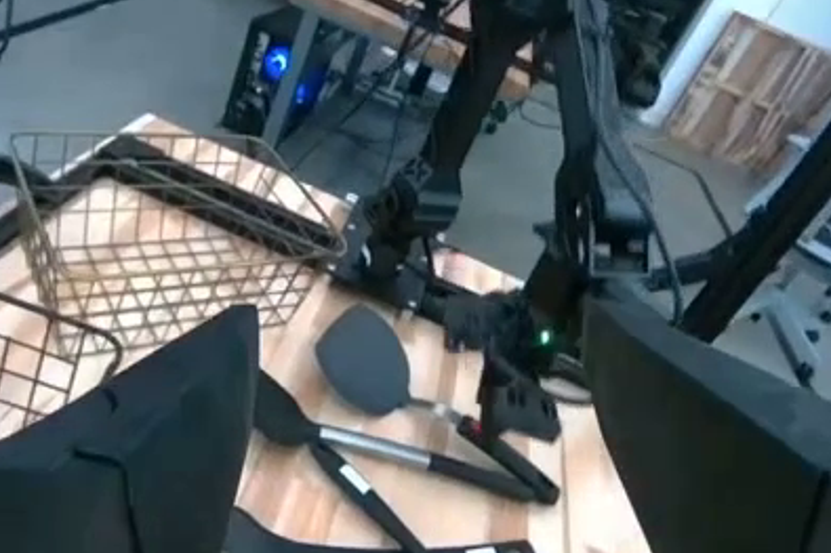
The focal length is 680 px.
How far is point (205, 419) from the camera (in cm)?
7.9
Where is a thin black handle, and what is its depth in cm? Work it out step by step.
Position in the image: (516, 463)
Edges: (461, 419), (556, 499)
Span in the image = √((556 − 461)² + (499 − 419)²) = 124 px
Actual span ≈ 11.8 cm
Distance from the camera = focal length × actual span ÷ span in the image = 680 × 11.8 ÷ 124 = 64.7 cm
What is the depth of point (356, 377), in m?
0.698
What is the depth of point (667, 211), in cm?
439.6
